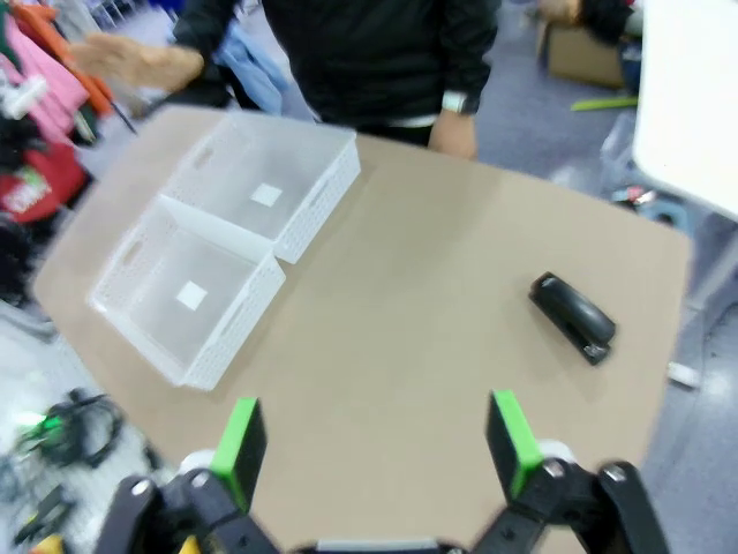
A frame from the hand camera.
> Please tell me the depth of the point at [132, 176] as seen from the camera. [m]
0.846 m
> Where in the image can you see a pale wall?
no pale wall in this image
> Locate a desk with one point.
[392, 324]
